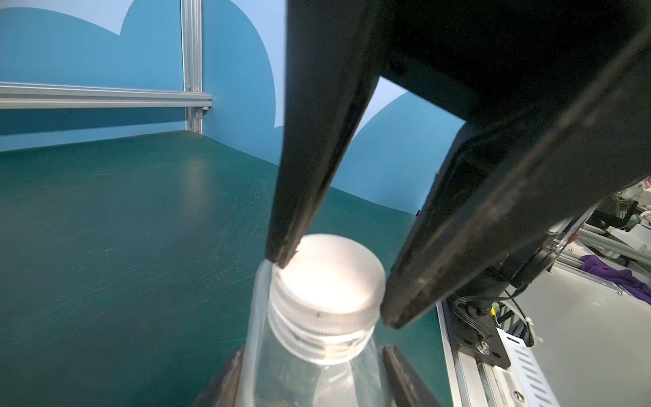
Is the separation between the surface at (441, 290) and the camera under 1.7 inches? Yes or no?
no
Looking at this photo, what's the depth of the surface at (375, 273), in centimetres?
Maybe 8 centimetres.
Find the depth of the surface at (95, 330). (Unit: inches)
Roughly 7 inches.
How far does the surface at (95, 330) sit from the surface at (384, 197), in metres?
About 0.54 metres apart.
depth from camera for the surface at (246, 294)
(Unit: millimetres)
It's roughly 251 millimetres from the lens.
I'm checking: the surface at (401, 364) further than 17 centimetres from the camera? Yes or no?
no
